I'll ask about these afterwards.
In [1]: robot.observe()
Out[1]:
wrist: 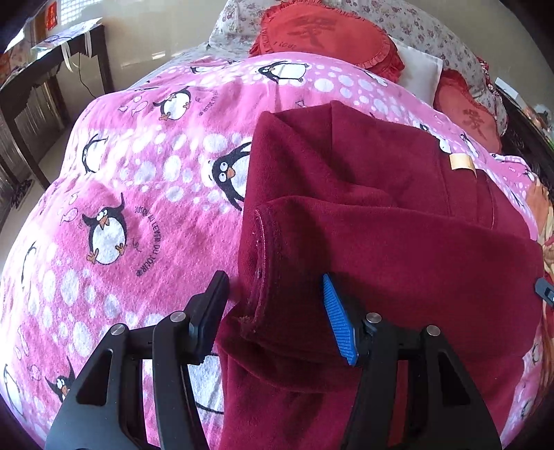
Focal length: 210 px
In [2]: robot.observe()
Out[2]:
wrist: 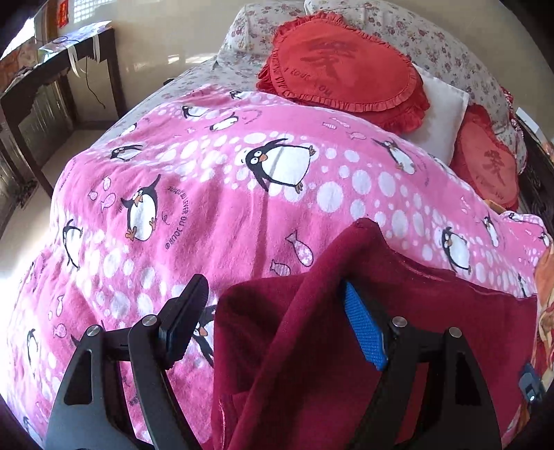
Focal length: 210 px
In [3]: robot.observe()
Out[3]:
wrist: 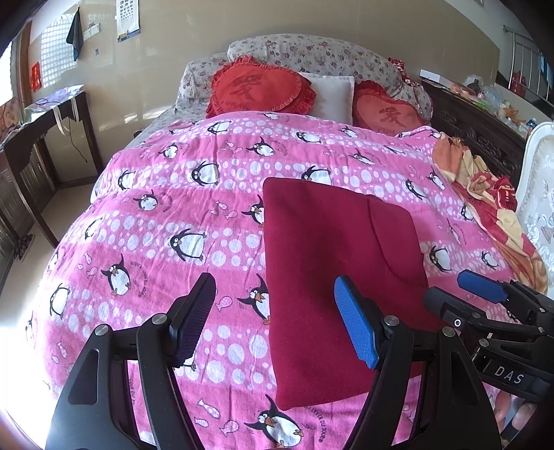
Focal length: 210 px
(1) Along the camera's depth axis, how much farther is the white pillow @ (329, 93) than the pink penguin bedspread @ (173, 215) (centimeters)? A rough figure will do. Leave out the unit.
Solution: 43
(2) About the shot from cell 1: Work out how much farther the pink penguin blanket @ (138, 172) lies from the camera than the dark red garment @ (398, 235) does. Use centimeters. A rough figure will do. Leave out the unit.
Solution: 4
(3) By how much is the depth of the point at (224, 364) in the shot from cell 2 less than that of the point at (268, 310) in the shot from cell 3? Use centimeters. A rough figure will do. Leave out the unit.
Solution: 13
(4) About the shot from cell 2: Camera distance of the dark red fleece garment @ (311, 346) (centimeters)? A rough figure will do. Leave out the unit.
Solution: 9
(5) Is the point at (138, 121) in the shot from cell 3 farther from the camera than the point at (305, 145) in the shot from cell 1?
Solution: yep
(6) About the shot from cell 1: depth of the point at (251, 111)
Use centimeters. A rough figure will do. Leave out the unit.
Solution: 16
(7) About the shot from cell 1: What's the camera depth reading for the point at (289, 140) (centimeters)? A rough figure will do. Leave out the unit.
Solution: 12
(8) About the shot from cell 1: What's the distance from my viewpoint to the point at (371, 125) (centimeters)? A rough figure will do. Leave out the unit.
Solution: 13
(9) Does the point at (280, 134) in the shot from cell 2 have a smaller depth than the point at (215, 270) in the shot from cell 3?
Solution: yep
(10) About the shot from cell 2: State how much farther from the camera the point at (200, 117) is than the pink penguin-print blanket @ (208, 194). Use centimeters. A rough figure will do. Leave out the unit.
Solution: 13
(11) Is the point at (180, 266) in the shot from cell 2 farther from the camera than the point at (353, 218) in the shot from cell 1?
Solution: yep
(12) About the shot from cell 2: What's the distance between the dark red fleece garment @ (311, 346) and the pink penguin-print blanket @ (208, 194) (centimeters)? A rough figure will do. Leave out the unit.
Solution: 12
